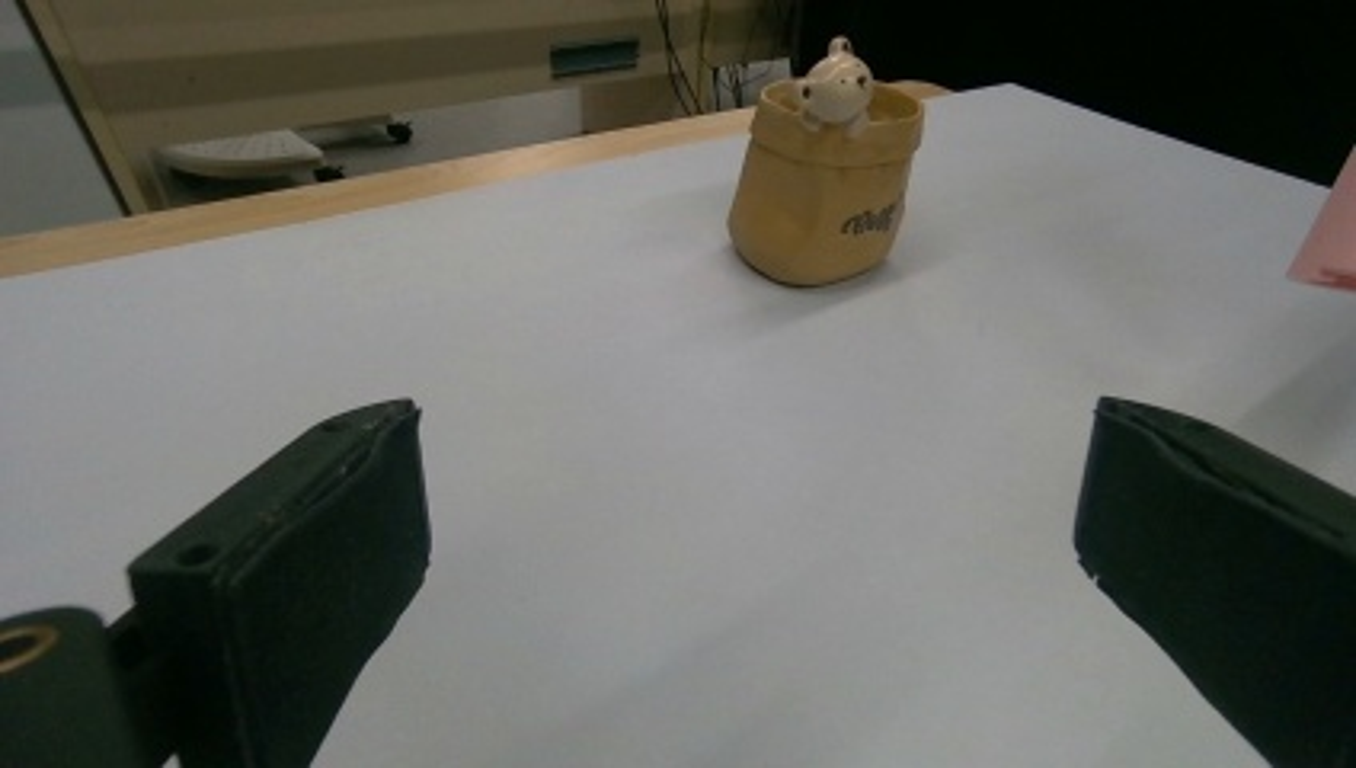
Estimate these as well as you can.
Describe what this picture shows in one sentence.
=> An open gripper with dark jaws faces a white tabletop where a yellowish-tan pot with a small pale animal figure at its rim stands near the far edge, with part of a pink object at the right.
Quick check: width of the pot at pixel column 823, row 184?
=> I'd put it at 7.3 centimeters.
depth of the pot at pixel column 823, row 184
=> It's roughly 30.0 centimeters from the lens.
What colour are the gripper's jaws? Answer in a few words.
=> Very dark green or black
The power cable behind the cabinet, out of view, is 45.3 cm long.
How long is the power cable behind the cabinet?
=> The power cable behind the cabinet is 45.3 cm long.
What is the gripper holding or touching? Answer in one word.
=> Nothing
